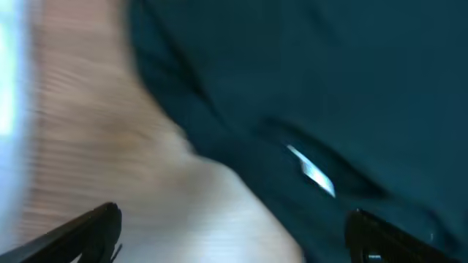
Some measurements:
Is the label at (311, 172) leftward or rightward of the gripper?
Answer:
right
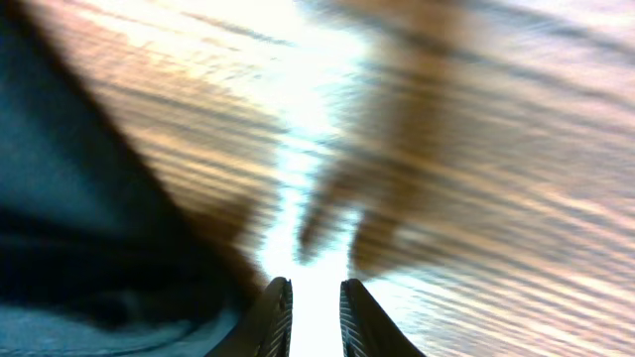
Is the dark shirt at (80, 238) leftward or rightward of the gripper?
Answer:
left
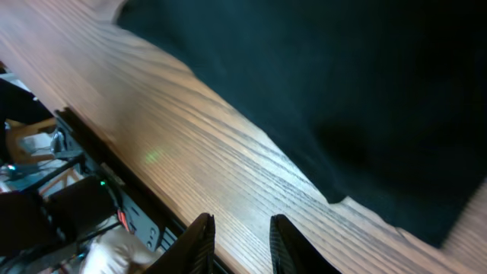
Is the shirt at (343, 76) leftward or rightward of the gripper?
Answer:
right
